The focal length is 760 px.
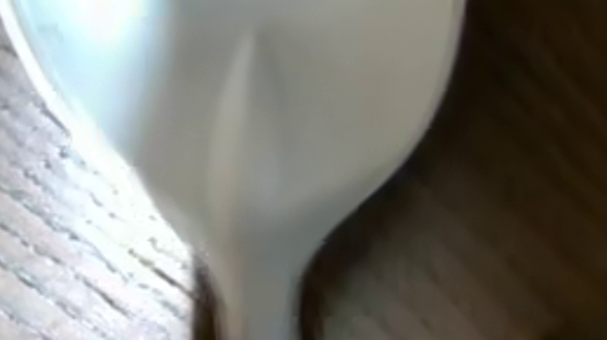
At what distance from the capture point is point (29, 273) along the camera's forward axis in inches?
3.64

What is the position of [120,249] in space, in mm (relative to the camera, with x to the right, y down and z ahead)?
(-21, 9, 89)

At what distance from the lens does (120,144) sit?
0.075 m

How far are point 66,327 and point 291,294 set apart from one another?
29 mm

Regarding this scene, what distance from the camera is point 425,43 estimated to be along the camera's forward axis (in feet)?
0.216

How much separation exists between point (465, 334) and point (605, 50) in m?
0.038

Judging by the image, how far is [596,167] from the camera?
0.076 metres

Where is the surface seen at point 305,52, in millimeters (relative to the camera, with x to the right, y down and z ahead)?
(0, -10, 68)

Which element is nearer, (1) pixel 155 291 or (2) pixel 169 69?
(2) pixel 169 69

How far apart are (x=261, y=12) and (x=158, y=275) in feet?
0.123

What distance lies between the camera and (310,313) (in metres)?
0.091

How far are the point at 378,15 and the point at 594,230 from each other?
0.115 feet

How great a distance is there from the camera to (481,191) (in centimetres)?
7.9

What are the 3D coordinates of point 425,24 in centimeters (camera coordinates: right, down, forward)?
(1.1, -1.3, 6.5)

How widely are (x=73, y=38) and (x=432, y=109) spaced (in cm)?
3.3

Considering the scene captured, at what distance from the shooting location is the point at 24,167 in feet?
0.276

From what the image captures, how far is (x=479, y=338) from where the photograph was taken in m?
0.090

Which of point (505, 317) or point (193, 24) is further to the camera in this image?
point (505, 317)

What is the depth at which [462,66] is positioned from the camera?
72 millimetres
